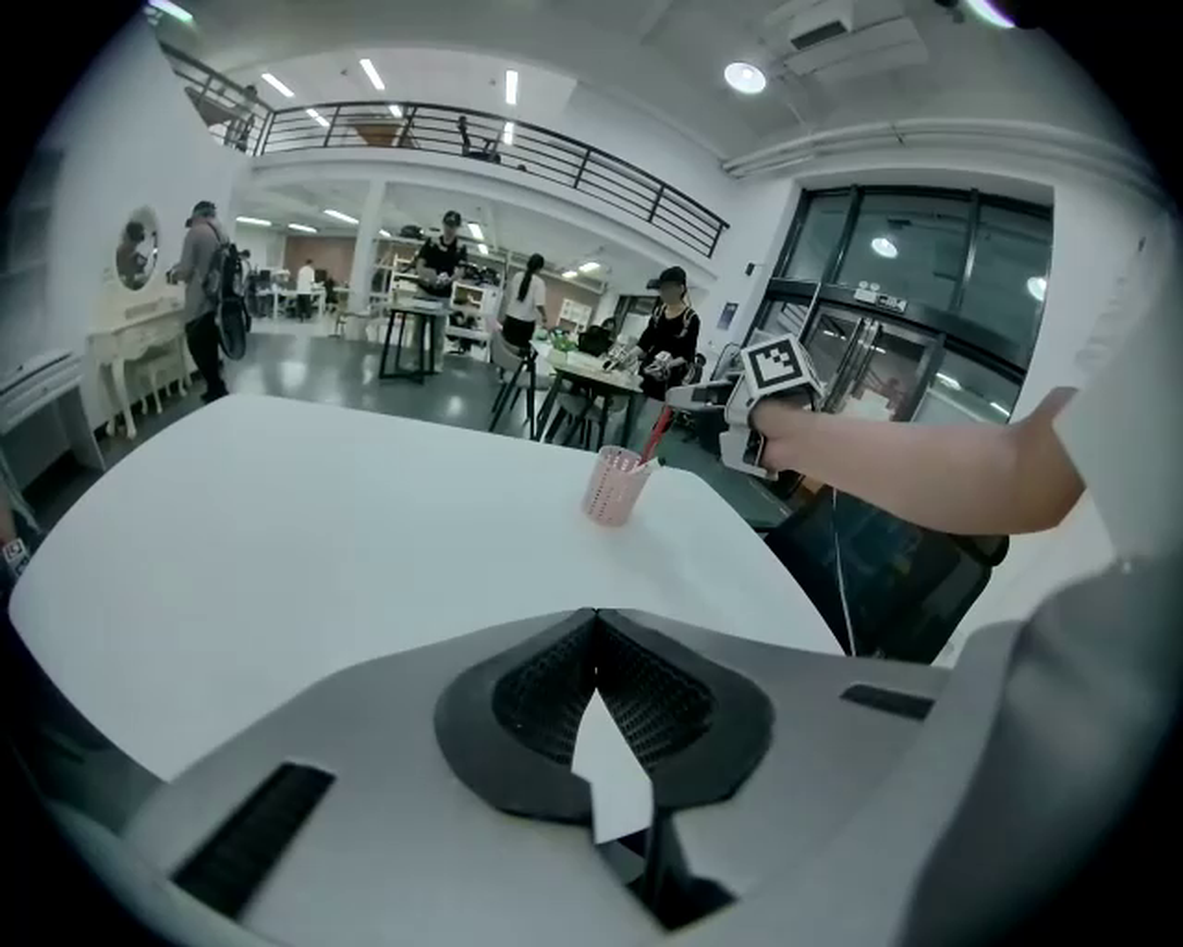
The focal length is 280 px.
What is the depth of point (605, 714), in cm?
19.6
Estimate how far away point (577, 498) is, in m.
0.473
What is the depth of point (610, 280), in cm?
518.8
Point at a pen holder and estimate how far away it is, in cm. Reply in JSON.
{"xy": [614, 489], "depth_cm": 40.4}
